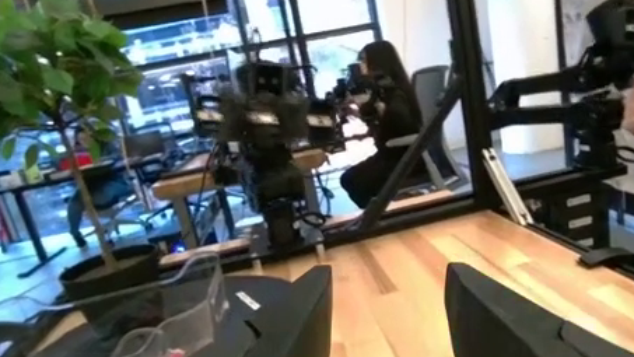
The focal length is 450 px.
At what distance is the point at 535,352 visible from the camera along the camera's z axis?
0.061m

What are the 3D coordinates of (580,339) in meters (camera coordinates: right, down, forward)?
(0.039, 0.024, 0.063)

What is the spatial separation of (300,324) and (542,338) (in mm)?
37

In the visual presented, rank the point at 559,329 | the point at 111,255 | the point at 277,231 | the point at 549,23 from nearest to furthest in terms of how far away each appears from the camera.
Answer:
the point at 559,329, the point at 111,255, the point at 277,231, the point at 549,23

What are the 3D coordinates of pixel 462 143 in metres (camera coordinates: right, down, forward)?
(0.265, -0.063, 0.814)

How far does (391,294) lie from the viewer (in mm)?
551

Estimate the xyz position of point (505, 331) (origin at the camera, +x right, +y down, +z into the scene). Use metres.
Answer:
(0.031, 0.025, 0.070)

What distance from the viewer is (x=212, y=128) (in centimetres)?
60.8

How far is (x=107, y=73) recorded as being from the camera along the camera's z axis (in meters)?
0.565

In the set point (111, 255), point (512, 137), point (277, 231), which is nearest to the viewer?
point (111, 255)

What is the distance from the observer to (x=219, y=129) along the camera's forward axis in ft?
1.976

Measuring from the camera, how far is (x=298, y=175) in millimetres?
736

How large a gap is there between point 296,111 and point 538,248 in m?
0.372

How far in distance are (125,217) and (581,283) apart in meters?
3.695

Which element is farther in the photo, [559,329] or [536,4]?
[536,4]

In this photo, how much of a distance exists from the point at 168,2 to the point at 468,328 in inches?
190.89

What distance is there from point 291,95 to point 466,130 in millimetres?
345

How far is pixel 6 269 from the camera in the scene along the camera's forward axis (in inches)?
156.59

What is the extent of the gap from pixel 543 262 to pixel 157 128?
404.8 centimetres

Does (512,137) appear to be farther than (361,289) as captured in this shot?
Yes

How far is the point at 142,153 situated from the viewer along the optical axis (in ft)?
13.179

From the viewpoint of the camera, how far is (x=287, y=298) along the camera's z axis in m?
0.084

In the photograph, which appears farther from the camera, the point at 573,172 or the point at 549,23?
the point at 549,23
